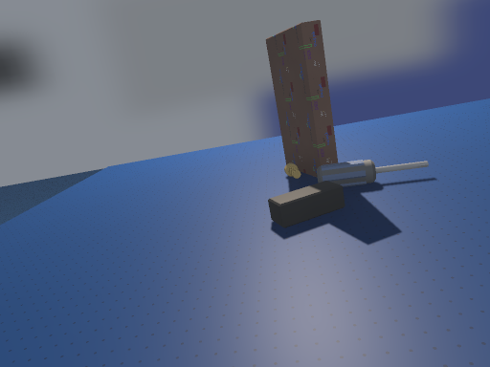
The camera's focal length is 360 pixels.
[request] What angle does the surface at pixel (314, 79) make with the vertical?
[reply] approximately 0 degrees
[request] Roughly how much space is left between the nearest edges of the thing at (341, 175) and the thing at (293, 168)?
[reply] approximately 0.038 metres
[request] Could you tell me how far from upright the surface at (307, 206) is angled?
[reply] approximately 0 degrees
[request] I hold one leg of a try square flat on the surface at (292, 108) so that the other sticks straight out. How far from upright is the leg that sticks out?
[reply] approximately 90 degrees
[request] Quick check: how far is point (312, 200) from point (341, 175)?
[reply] approximately 0.069 metres
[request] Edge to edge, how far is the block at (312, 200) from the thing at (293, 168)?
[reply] approximately 0.087 metres
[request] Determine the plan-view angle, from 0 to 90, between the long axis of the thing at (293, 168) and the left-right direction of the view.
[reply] approximately 83 degrees
